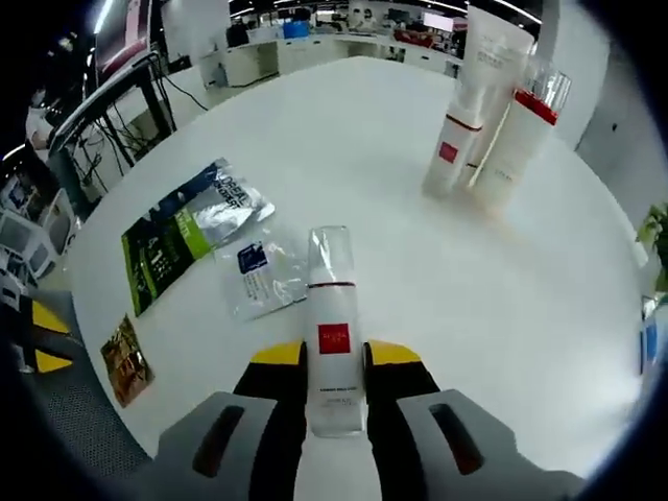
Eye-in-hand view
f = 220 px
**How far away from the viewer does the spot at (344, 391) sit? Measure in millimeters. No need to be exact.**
approximately 92 mm

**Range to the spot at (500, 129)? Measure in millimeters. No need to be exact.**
approximately 125 mm

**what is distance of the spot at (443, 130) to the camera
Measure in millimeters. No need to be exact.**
approximately 151 mm

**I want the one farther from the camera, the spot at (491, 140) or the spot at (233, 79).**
the spot at (233, 79)

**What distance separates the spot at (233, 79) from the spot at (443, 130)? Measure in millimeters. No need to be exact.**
approximately 3815 mm

